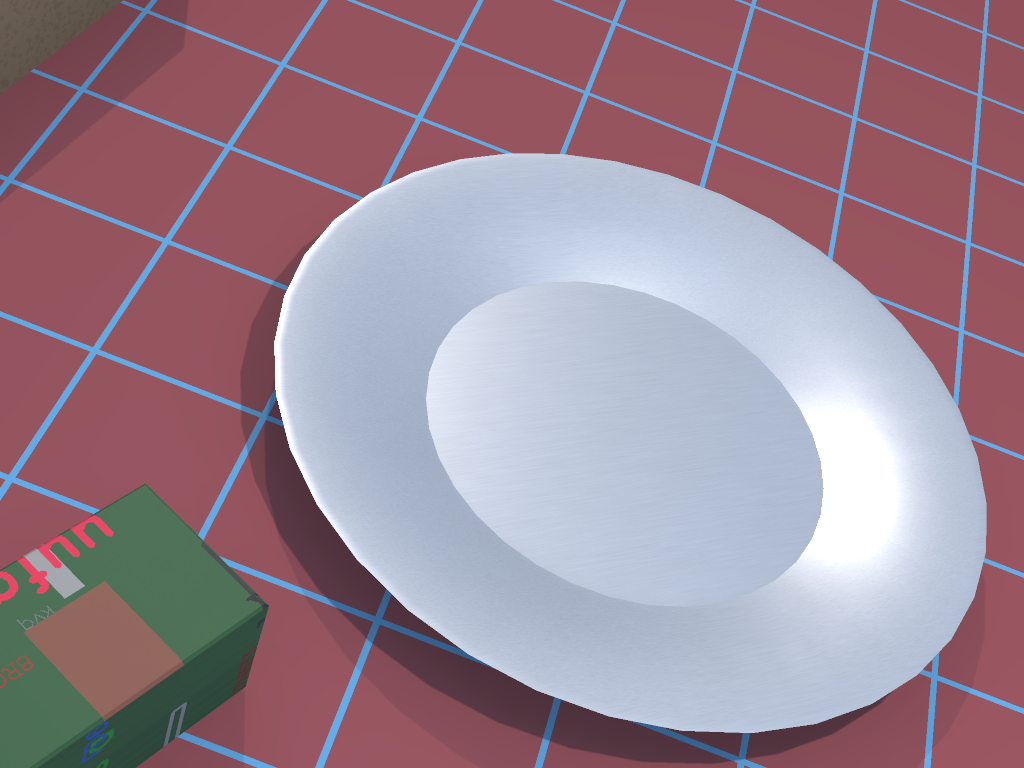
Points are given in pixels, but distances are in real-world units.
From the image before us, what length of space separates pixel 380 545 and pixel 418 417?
5.8 centimetres

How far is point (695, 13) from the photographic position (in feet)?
2.183

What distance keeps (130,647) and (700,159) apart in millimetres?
320

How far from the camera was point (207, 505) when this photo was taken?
43.6 cm

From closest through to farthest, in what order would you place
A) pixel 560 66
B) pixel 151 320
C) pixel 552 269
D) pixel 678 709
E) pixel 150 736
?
pixel 150 736, pixel 678 709, pixel 151 320, pixel 552 269, pixel 560 66

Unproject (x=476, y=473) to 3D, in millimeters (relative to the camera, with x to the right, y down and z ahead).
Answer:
(-10, 26, 464)

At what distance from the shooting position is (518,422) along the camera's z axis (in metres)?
0.481

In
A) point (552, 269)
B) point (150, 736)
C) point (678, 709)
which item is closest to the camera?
point (150, 736)

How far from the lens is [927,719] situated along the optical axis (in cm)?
45.4

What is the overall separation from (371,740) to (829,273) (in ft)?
0.787

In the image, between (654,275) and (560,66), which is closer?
(654,275)

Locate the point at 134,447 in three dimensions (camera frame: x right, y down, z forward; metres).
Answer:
(-0.103, 0.017, 0.442)

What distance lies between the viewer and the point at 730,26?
26.23 inches

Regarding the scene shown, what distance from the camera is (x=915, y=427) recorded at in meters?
0.512

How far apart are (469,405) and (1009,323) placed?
0.221m

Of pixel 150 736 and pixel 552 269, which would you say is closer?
pixel 150 736

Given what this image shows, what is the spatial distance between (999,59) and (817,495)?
0.301m

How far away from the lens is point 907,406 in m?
0.518

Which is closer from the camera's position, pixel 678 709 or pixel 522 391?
pixel 678 709

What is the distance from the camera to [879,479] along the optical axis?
19.62 inches

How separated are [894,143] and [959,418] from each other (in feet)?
0.543

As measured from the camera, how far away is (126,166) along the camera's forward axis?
51.4cm

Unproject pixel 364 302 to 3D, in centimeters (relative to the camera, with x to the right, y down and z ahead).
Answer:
(-4.4, -2.4, 48.5)
